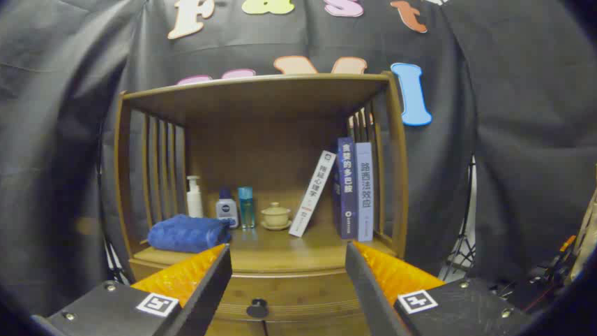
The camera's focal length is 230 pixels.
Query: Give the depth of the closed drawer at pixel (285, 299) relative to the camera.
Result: Approximately 354 mm.
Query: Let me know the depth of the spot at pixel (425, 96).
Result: Approximately 852 mm.
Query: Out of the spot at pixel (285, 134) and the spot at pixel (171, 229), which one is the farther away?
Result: The spot at pixel (285, 134).
